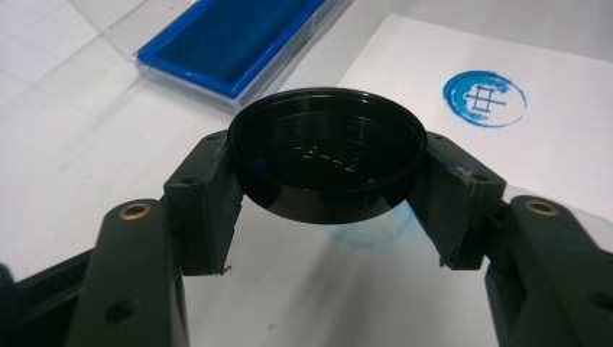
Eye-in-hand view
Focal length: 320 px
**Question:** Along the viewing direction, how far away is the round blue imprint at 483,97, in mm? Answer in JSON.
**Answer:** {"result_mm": 172}

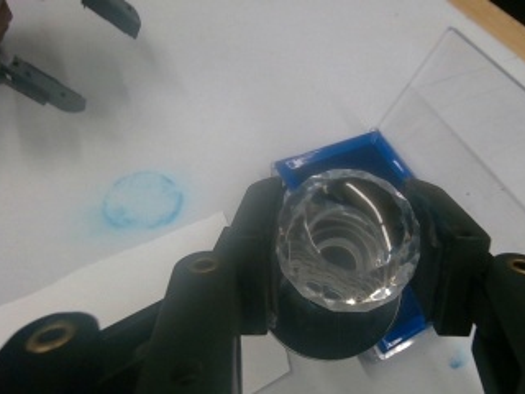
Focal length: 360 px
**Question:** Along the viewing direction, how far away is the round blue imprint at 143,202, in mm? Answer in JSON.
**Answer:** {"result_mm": 228}

